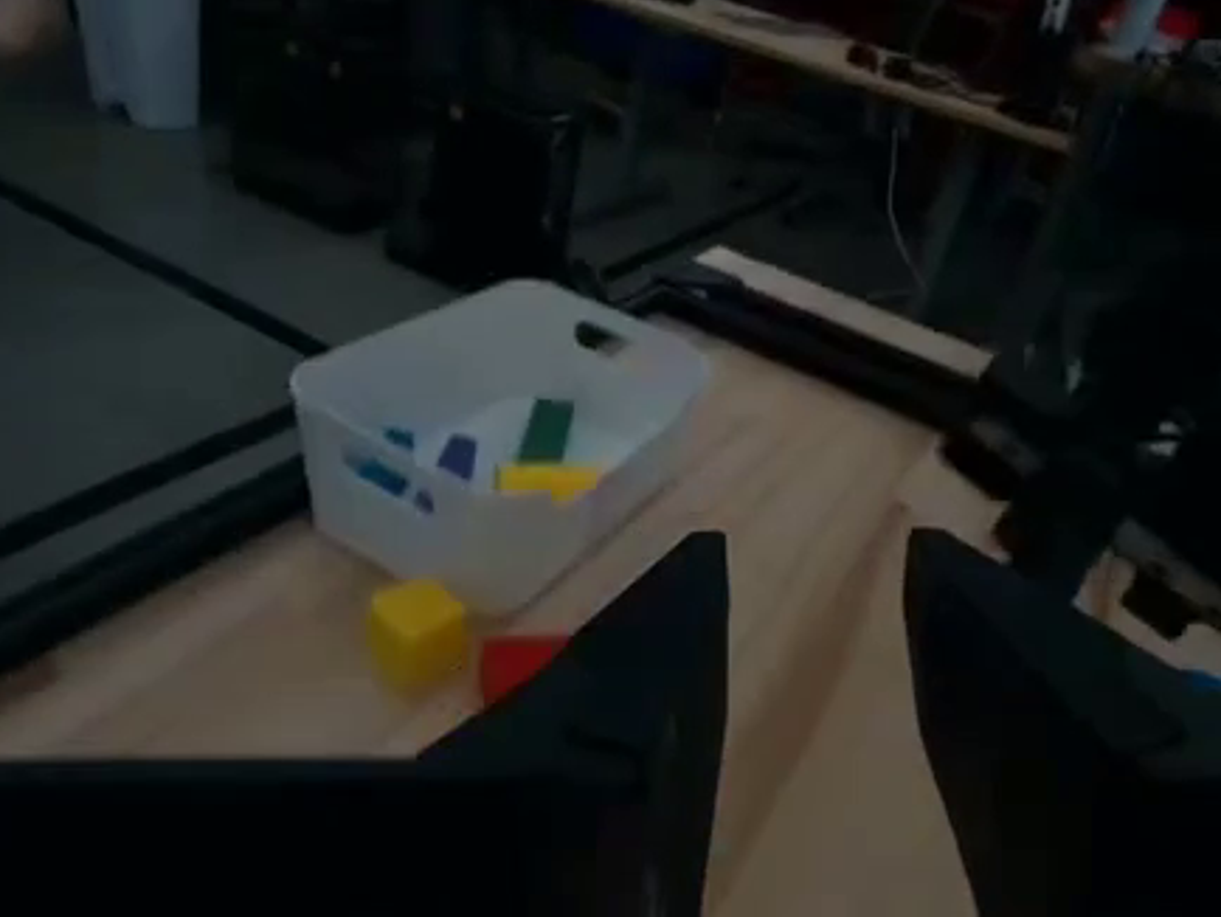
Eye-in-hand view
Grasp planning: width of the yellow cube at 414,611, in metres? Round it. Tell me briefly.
Something like 0.04 m.
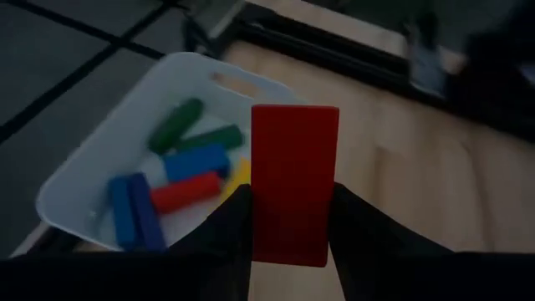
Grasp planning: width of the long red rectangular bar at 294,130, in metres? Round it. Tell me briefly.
Something like 0.03 m.
